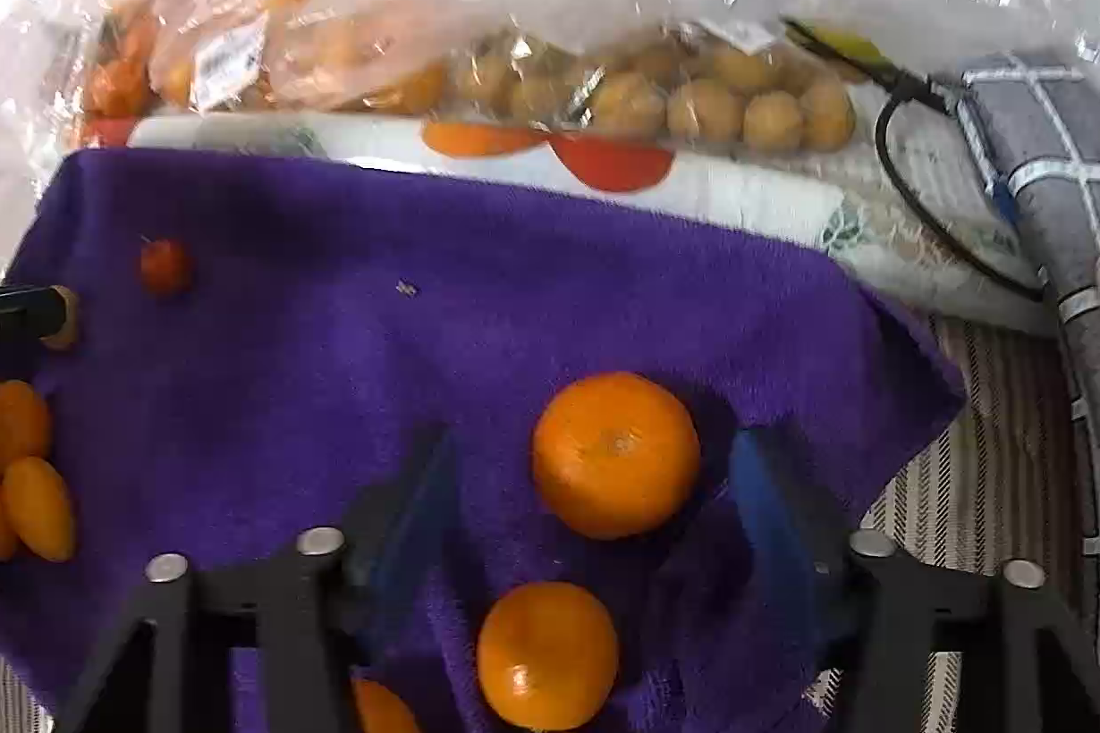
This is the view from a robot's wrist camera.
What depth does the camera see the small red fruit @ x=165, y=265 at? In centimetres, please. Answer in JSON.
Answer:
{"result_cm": 15.9}
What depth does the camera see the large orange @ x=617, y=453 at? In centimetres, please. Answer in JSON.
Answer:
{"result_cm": 11.7}
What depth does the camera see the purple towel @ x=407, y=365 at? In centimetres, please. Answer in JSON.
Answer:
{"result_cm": 15.3}
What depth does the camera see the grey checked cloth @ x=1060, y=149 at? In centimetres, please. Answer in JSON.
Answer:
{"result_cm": 12.6}
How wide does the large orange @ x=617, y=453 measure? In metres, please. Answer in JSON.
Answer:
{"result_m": 0.038}
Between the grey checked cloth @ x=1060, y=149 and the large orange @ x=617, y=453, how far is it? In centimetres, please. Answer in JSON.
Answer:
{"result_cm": 16.6}
